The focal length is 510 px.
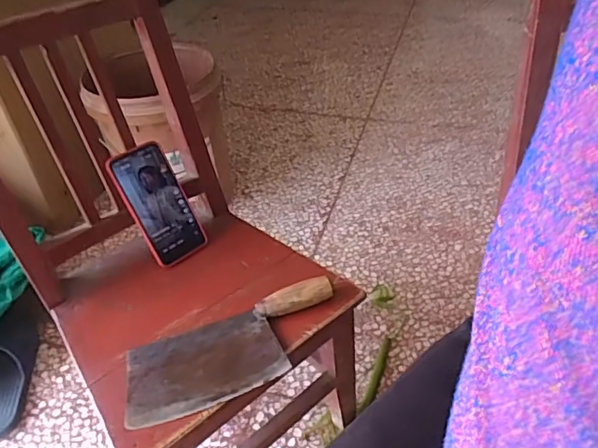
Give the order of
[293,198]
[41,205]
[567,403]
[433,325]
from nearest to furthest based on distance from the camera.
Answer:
[567,403] → [433,325] → [41,205] → [293,198]

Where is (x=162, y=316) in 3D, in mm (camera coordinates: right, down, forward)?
(-171, 116, 652)

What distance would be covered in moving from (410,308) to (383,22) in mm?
1650

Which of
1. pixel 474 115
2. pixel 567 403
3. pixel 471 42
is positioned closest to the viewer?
pixel 567 403

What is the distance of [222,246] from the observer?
73.8 cm

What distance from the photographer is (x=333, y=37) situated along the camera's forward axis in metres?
2.200

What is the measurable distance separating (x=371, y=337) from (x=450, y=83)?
3.784ft

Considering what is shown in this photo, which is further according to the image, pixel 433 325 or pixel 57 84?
pixel 433 325

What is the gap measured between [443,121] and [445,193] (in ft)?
1.235

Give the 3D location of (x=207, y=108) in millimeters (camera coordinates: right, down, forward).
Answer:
(-206, -263, 1166)

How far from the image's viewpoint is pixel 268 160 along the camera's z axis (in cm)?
150.4

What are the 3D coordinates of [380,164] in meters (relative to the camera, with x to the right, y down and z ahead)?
(0.235, -0.171, 1.456)

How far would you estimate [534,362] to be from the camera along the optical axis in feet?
0.537

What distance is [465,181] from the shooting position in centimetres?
137.7

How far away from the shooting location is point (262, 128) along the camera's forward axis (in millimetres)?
1643

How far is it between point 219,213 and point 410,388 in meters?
0.456

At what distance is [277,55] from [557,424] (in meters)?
2.073

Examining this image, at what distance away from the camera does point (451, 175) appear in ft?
4.595

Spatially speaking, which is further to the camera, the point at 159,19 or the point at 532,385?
the point at 159,19

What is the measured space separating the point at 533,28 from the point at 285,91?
134.4cm

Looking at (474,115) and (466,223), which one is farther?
(474,115)

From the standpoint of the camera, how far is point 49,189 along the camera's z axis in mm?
1201

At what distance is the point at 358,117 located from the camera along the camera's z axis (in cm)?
166.7
